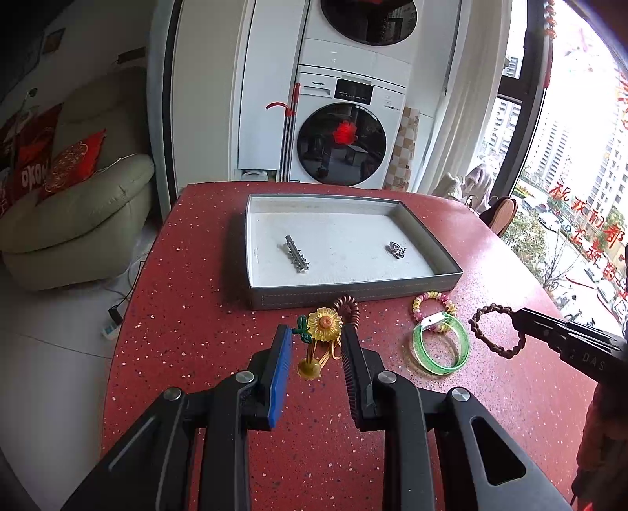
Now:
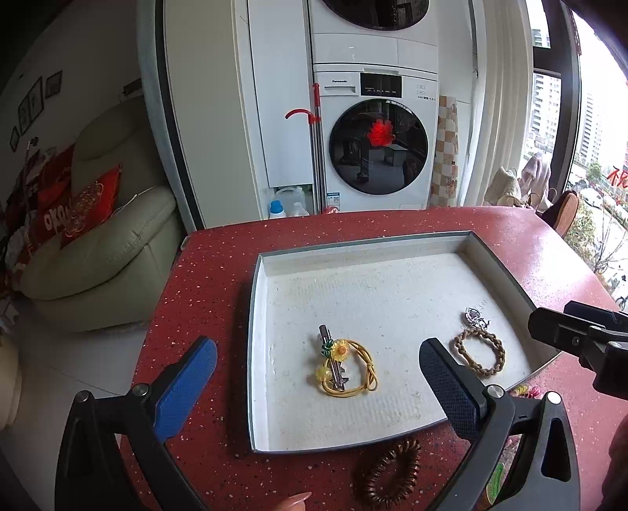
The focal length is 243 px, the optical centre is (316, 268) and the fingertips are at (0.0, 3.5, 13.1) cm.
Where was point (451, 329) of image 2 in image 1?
[377, 251]
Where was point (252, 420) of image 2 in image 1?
[248, 272]
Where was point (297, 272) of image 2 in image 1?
[272, 212]
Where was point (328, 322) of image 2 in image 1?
[293, 237]
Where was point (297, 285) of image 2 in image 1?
[272, 218]
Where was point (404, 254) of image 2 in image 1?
[350, 209]
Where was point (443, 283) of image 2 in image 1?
[375, 228]
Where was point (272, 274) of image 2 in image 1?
[255, 211]
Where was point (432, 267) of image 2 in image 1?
[369, 219]
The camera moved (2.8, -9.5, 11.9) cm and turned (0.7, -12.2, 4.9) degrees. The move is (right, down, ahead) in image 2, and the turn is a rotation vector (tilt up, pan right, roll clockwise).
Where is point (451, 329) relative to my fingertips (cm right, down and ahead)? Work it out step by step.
Same point in image 1: (377, 251)
Lens distortion: too large to triangulate
Depth ≈ 21.6 cm
Right of the camera ≈ 13.8 cm
Down from the camera ≈ 6.2 cm
Offset = (right, down, depth) - fingertips = (13.8, 6.2, 21.6) - (0.0, 3.5, 13.1) = (13.8, 2.7, 8.5) cm
If I closed now, would that point be between the fingertips? no
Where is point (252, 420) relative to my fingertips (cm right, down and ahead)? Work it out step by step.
Same point in image 1: (248, 272)
Lens distortion: too large to triangulate
Depth ≈ 14.1 cm
Right of the camera ≈ -4.5 cm
Down from the camera ≈ 10.5 cm
Offset = (right, down, depth) - fingertips = (-4.5, 10.5, 14.1) - (0.0, 3.5, 13.1) = (-4.5, 7.0, 1.0) cm
If I closed now, would that point be between the fingertips? no
